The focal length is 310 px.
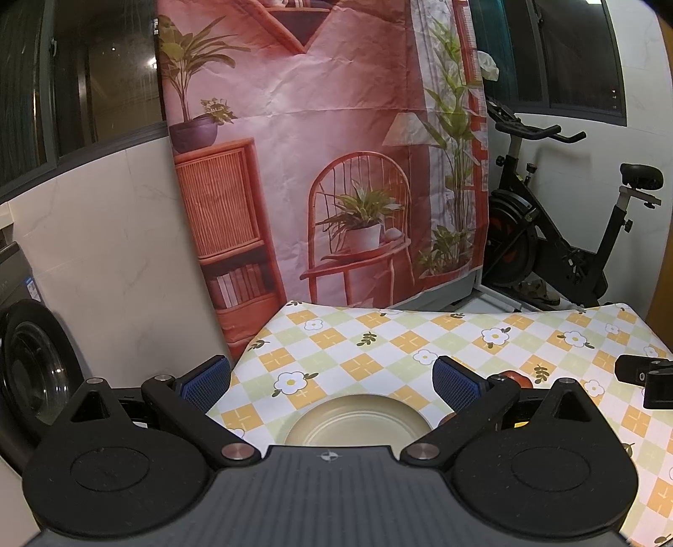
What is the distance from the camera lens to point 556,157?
1199 millimetres

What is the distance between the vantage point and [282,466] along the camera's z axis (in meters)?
0.056

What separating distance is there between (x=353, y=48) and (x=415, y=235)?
2.342 ft

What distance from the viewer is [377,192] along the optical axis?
1003mm

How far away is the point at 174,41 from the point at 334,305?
96.1 centimetres

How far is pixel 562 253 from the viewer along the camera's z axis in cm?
102.0

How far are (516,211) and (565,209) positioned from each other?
0.333 meters

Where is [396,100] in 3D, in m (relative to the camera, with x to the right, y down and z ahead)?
(0.222, -0.617, 0.911)

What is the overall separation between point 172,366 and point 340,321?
2.880 ft

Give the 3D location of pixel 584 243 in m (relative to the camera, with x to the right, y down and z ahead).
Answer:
(1.276, -0.203, 1.190)

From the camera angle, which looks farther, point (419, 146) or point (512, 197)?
point (512, 197)

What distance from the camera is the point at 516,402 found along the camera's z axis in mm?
79

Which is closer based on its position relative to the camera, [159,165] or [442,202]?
[159,165]

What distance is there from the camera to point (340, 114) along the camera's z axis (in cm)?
84.2

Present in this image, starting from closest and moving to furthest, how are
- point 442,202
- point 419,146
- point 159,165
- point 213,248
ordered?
point 213,248
point 159,165
point 419,146
point 442,202

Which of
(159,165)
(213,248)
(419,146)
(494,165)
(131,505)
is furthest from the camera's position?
(494,165)

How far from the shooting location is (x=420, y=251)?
3.930 ft

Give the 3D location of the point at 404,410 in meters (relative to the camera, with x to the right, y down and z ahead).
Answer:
(0.102, 0.174, 0.403)

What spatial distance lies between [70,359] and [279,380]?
867mm

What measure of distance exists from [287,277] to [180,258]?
427 millimetres

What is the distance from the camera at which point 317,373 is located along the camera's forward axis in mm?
522

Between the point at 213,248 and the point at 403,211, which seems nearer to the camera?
the point at 213,248

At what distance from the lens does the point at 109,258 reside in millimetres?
910
